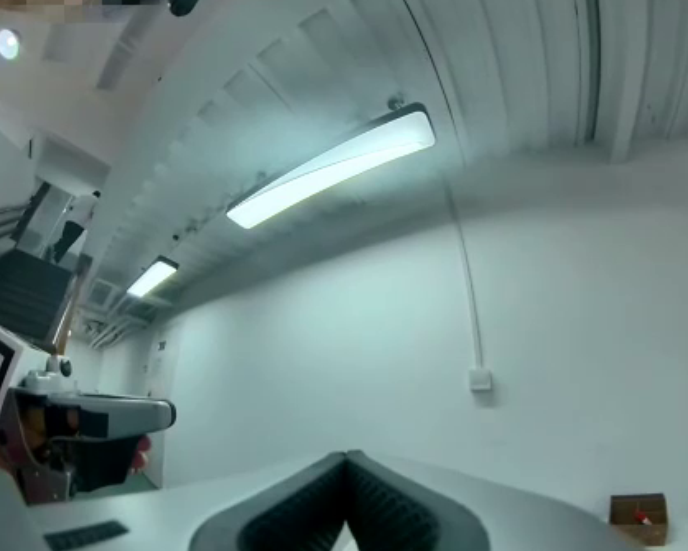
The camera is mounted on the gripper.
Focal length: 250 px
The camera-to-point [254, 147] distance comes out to 1.47 m.
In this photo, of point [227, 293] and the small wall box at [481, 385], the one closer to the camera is the small wall box at [481, 385].
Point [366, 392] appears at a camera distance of 1.17 m.
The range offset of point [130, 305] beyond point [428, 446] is 2.24 m.
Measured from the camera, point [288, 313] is 1.75 m away.
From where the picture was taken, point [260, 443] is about 1.36 m away.
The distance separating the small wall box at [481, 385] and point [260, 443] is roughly 1.41 m.
